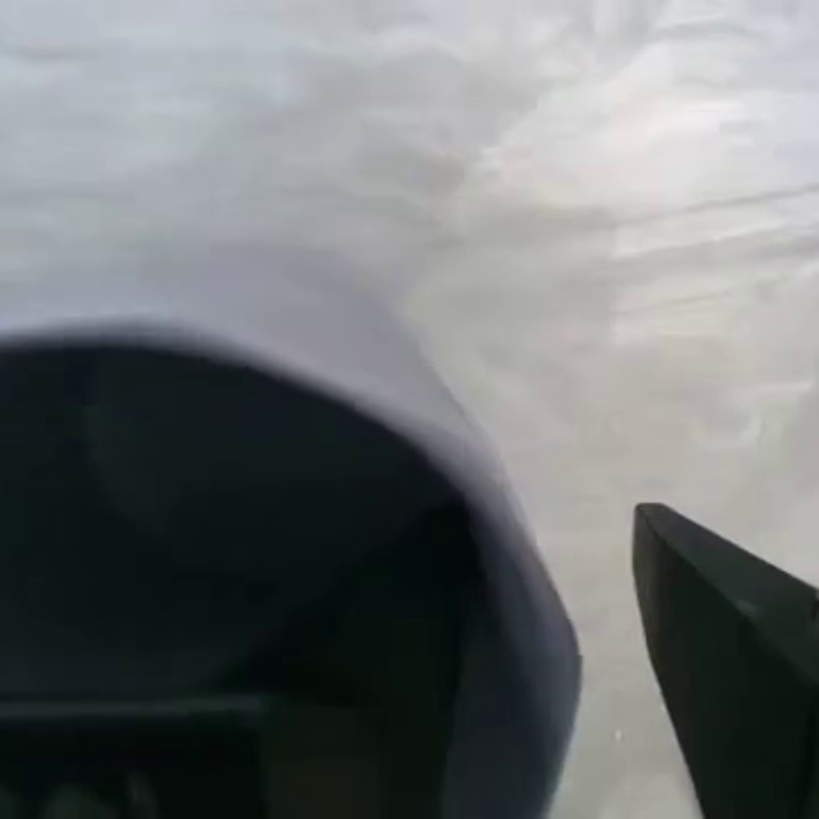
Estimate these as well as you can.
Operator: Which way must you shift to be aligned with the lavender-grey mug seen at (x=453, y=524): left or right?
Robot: left
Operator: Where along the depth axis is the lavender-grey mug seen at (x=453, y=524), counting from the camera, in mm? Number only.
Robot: 95
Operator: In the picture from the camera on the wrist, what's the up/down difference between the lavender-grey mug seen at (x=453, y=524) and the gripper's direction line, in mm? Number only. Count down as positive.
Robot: -8
